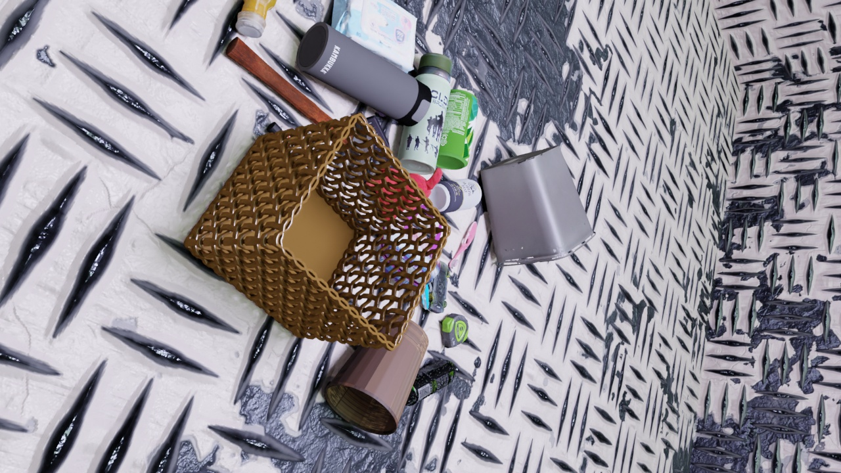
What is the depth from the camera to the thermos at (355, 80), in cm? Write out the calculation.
Opposite edges: (301, 40), (426, 113)
Actual size across the view: about 24.6 cm
Size in the image = sqrt((426 - 301)^2 + (113 - 40)^2) = 145 px
Focal length: about 600 px
Distance from the camera = focal length * actual size / size in the image = 600 * 24.6 / 145 = 101.8 cm
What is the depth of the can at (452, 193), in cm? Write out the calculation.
Opposite edges: (429, 198), (481, 193)
Actual size across the view: about 10.8 cm
Size in the image = sqrt((481 - 429)^2 + (198 - 193)^2) = 52 px
Distance from the camera = focal length * actual size / size in the image = 600 * 10.8 / 52 = 124.6 cm
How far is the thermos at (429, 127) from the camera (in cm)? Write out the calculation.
Opposite edges: (436, 53), (414, 173)
Actual size across the view: about 23.5 cm
Size in the image = sqrt((436 - 414)^2 + (173 - 53)^2) = 122 px
Distance from the camera = focal length * actual size / size in the image = 600 * 23.5 / 122 = 115.6 cm
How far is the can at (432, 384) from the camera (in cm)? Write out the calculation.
Opposite edges: (407, 399), (456, 369)
Actual size across the view: about 11.0 cm
Size in the image = sqrt((456 - 407)^2 + (399 - 369)^2) = 57 px
Distance from the camera = focal length * actual size / size in the image = 600 * 11.0 / 57 = 115.8 cm
